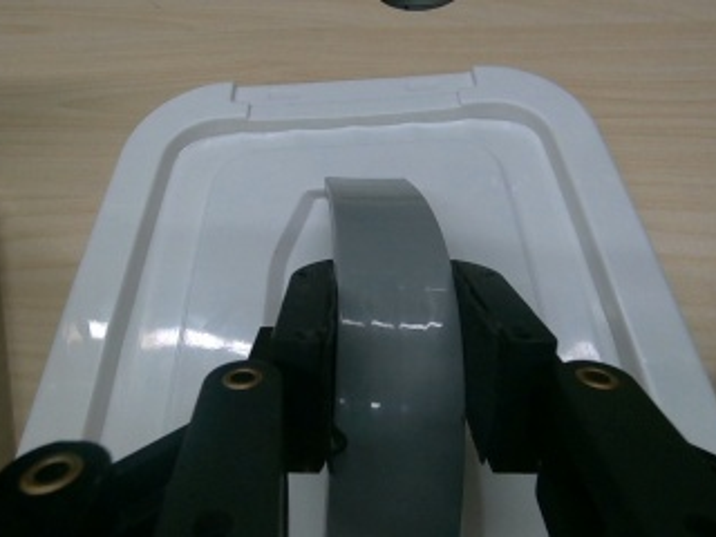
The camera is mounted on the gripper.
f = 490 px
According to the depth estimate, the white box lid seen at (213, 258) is 0.162m from the camera.
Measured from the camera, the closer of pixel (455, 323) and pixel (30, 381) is pixel (455, 323).
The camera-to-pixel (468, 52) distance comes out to 0.223m.
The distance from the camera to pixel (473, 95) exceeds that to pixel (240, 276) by 0.048m.
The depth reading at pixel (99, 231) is 0.185m.
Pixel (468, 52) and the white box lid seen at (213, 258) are 0.151m apart.
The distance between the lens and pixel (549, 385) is 0.073m.
